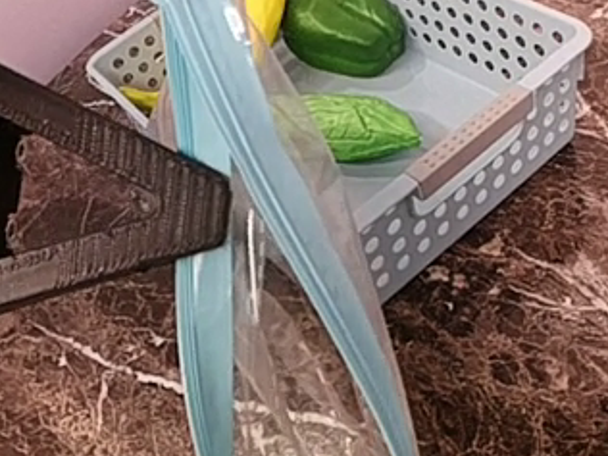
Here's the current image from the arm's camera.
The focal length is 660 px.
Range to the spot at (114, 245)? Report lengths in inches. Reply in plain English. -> The camera is separated from the spot at (114, 245) by 5.2 in.
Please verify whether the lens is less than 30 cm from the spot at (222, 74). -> Yes.
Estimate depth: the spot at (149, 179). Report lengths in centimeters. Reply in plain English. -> Looking through the camera, the spot at (149, 179) is about 13.5 cm away.
